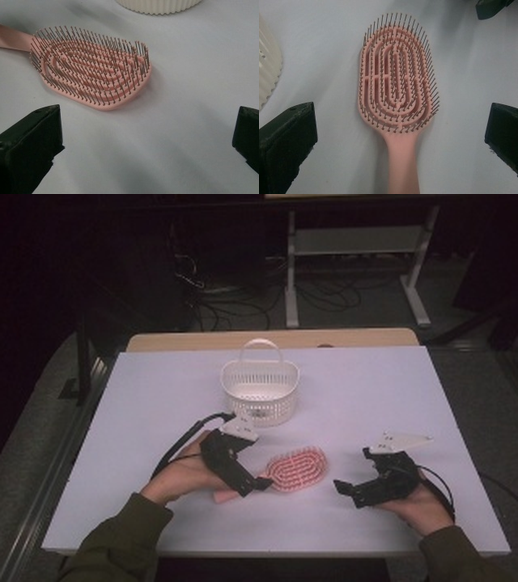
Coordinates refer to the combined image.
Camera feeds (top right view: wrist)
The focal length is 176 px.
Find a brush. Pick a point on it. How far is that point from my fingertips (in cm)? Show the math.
Where the fingertips would meet: pixel (400, 108), depth ≈ 11.4 cm
Brush: pixel (397, 85), depth ≈ 16.9 cm
Forward = object depth - fingertip depth = 16.9 - 11.4 = 5.5 cm
Right of the fingertips ≈ 0.2 cm
Down from the fingertips ≈ -1.9 cm
Distance = √(forward² + right² + down²) = √(5.5² + 0.2² + (-1.9)²) = 5.8 cm
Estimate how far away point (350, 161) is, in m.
0.15
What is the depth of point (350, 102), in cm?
17.2
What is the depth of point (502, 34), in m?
0.23
